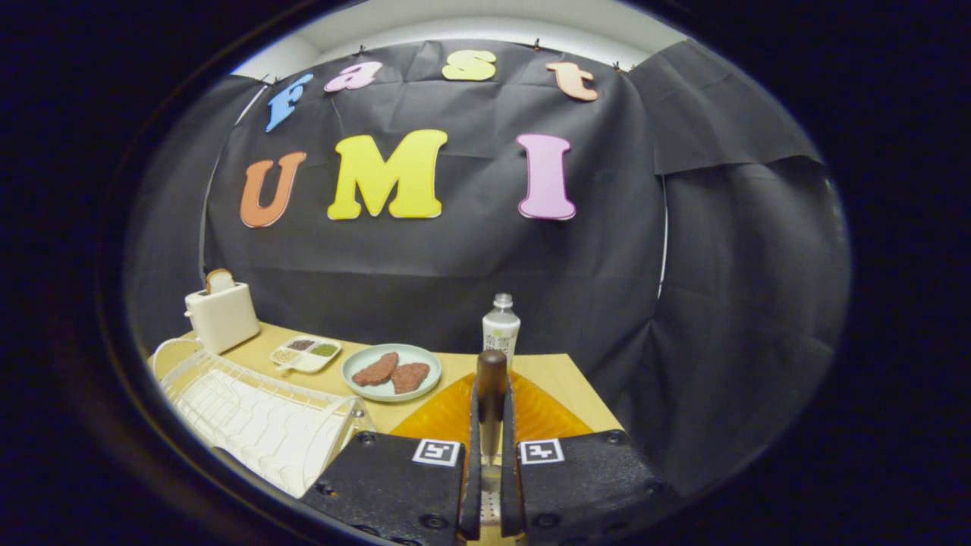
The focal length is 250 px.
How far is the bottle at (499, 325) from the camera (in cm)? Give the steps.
Actual size ≈ 5.7 cm
Endpoints: (482, 322), (519, 330)
Size in pixels = √((519 − 482)² + (330 − 322)²) = 38 px
Distance = focal length × actual size / size in pixels = 250 × 5.7 / 38 = 37.5 cm
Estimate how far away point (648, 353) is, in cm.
67.6
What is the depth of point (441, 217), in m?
0.62
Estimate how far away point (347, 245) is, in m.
0.60
